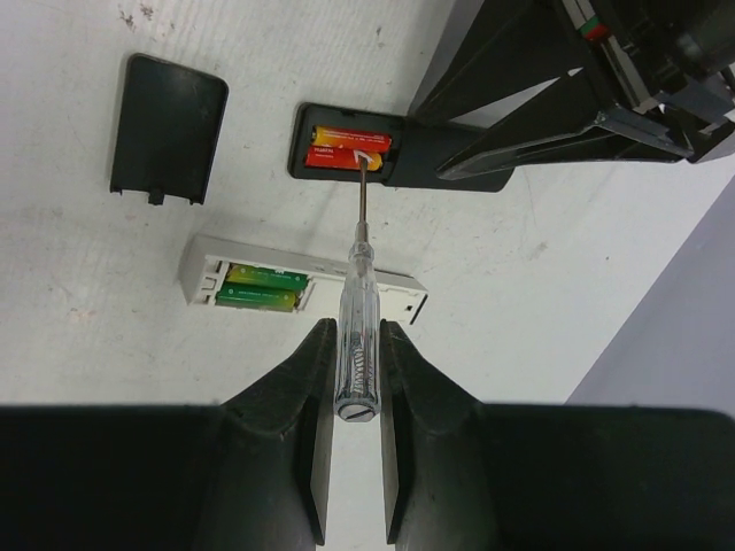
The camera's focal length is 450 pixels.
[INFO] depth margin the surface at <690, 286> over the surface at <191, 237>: 33.1 cm.
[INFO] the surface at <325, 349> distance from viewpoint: 11.2 cm.
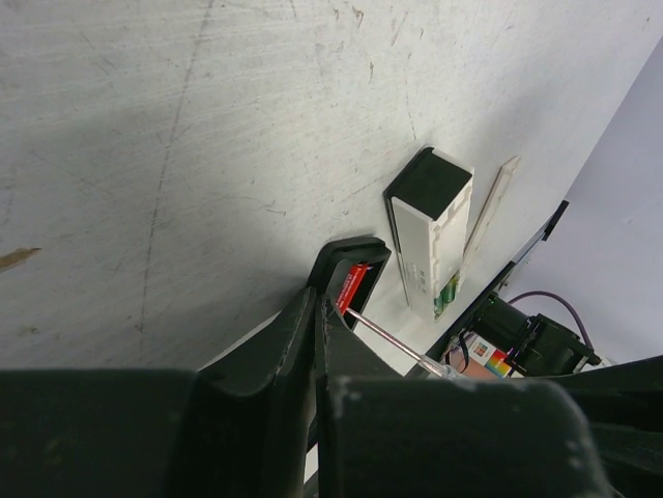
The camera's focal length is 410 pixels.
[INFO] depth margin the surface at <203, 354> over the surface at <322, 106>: 2.2 cm.
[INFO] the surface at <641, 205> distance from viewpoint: 64.9 cm.
